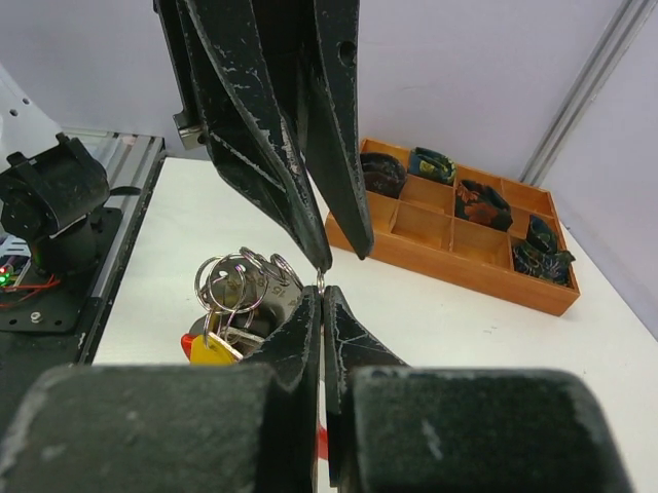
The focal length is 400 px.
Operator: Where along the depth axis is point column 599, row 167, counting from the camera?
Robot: 67.8 centimeters.
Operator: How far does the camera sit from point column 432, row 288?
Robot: 54.4 centimeters.
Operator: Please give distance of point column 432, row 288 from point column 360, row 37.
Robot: 40.2 centimeters.
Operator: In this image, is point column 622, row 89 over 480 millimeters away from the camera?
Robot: Yes.
